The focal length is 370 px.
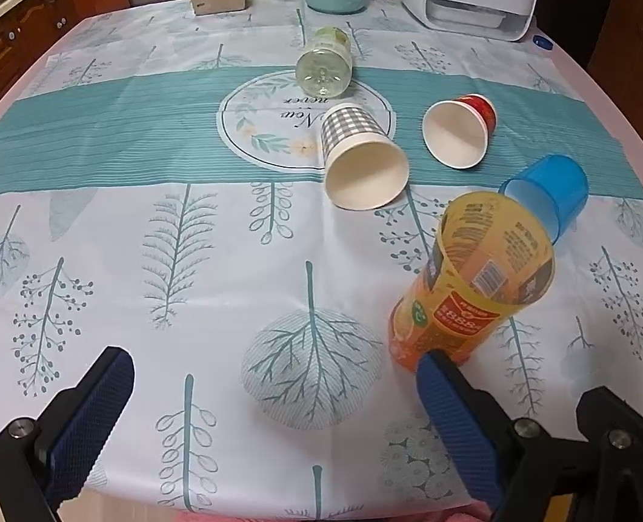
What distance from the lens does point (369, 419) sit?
0.802ft

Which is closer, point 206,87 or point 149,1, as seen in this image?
point 206,87

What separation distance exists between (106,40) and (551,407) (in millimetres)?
889

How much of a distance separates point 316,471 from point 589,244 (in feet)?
1.19

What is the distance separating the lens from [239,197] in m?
0.34

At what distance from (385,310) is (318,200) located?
12.4cm

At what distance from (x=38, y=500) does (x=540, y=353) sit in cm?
33.6

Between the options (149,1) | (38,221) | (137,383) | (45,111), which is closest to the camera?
(137,383)

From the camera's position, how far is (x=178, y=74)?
1.527 ft

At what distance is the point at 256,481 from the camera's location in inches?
8.51

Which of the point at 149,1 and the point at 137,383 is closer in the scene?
the point at 137,383

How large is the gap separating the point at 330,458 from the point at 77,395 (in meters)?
0.19

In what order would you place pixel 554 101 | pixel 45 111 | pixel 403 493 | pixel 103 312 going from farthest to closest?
pixel 554 101 → pixel 45 111 → pixel 103 312 → pixel 403 493

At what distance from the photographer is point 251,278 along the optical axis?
11.73 inches

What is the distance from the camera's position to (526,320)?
0.952ft

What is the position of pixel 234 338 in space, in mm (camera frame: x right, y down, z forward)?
(-64, 59, 271)

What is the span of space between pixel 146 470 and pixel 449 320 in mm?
221

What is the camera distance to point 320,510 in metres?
0.21

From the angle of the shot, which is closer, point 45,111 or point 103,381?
point 103,381

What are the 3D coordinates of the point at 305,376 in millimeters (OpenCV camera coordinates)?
(-10, 84, 259)

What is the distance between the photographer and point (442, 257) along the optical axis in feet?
0.54

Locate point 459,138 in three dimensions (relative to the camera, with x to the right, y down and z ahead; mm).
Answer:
(149, -127, 362)

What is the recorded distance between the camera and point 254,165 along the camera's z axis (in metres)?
0.37
